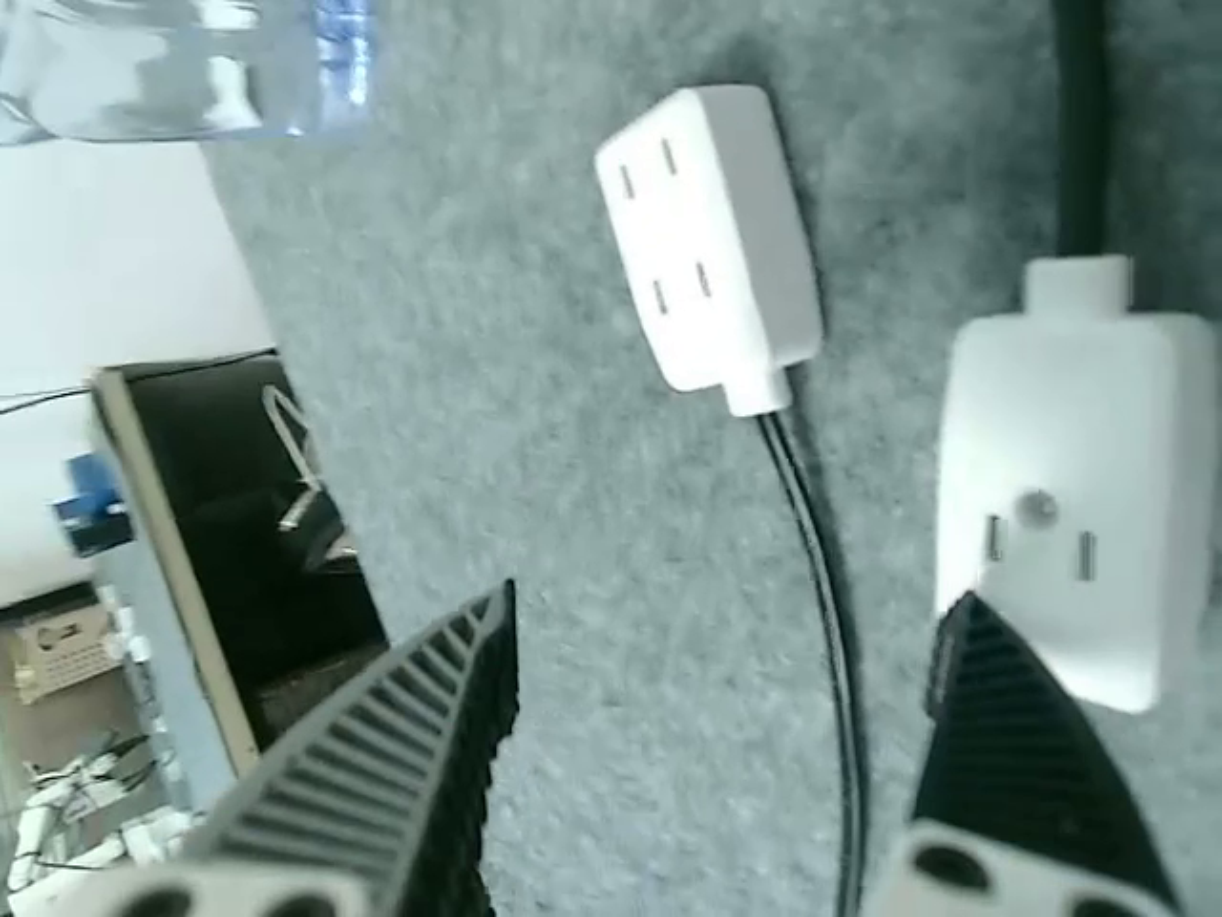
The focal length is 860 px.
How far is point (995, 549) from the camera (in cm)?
13.0
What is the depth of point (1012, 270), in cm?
12.7
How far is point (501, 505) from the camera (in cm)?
27.4
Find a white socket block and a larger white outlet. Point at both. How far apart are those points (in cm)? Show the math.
White socket block: at (707, 237), depth ~ 15.0 cm
Larger white outlet: at (1070, 497), depth ~ 11.9 cm
Gap in the image plane ~ 6.4 cm
Depth gap = 15.0 - 11.9 = 3.1 cm
Straight-line distance = sqrt(gap in the image plane**2 + depth gap**2) = sqrt(6.4**2 + 3.1**2) = 7.1 cm
